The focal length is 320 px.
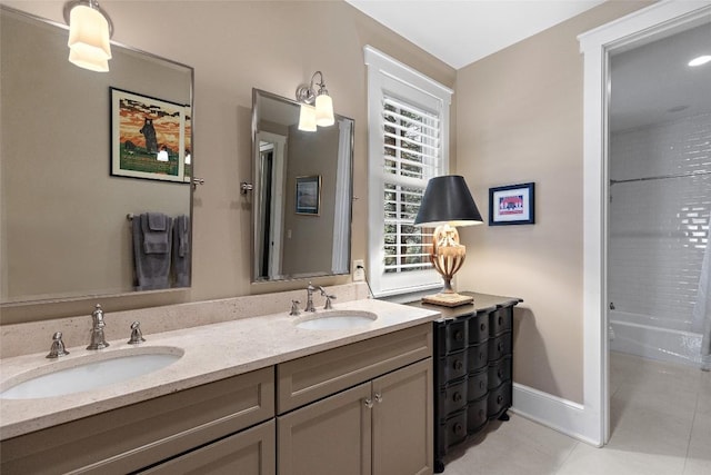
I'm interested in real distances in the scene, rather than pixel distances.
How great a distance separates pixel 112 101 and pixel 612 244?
476cm

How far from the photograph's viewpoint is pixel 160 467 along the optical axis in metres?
0.82

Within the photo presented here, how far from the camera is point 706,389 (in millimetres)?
2623

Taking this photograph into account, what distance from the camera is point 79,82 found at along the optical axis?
1.13 m

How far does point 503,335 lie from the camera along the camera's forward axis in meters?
2.19

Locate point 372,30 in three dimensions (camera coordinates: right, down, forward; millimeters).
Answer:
(112, -1347, 2115)

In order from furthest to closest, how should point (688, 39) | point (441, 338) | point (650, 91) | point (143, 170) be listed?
point (650, 91), point (688, 39), point (441, 338), point (143, 170)

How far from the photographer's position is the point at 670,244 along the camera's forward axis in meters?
3.40

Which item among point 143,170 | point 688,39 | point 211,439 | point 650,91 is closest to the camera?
point 211,439

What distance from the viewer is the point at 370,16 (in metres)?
2.09

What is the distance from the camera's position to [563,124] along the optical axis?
213cm

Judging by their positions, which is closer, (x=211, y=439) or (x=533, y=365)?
(x=211, y=439)

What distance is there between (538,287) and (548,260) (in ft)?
0.65

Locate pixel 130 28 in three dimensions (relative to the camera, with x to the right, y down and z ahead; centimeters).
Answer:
(-87, -81, 125)

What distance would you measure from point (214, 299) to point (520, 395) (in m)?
2.19

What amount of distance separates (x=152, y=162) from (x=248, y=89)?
0.58 metres

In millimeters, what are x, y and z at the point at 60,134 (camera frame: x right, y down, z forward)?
(-997, -349, 1097)

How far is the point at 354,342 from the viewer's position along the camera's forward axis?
1.26 metres

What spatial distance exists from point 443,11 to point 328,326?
2035 millimetres

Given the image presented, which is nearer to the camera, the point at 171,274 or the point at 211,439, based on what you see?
the point at 211,439

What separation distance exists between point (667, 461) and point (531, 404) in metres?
0.69

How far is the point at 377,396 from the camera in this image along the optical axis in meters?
1.34
